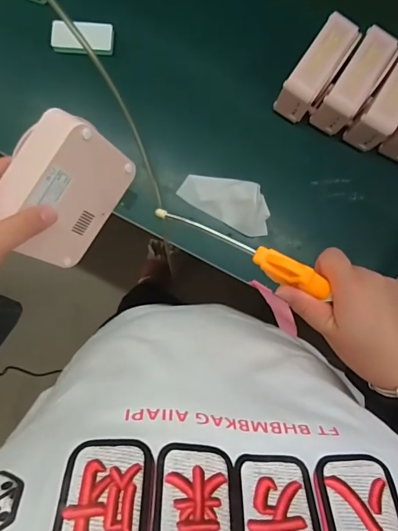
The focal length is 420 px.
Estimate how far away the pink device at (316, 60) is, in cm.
60.5
